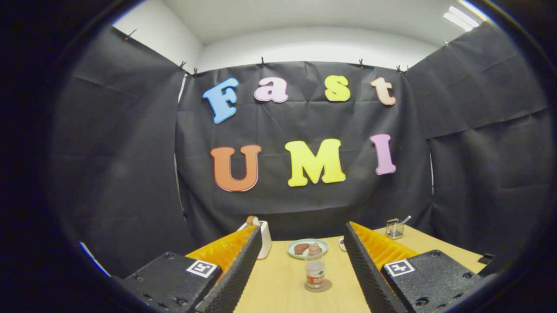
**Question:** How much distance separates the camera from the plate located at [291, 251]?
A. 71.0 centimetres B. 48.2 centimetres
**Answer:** A

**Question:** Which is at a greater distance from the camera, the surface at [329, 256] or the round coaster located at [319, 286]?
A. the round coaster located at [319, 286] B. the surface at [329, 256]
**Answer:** B

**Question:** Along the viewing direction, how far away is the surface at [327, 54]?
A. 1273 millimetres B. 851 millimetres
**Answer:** A

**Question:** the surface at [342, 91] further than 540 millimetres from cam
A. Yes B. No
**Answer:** A

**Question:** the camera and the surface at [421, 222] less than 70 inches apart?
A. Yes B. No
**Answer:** A

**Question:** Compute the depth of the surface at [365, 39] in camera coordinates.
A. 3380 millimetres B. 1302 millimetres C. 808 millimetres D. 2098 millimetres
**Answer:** B

